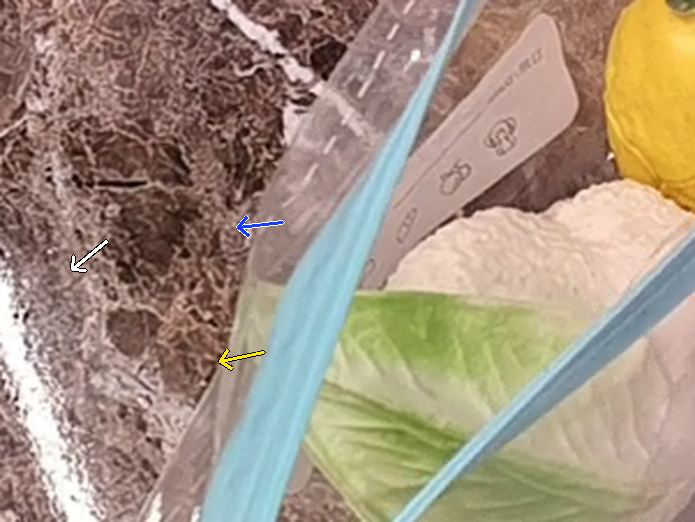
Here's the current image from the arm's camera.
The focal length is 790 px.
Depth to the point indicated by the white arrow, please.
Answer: 243 millimetres
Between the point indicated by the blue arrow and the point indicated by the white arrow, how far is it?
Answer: 56 millimetres
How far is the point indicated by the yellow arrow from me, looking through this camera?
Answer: 232 millimetres
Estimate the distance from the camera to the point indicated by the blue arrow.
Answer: 244 millimetres
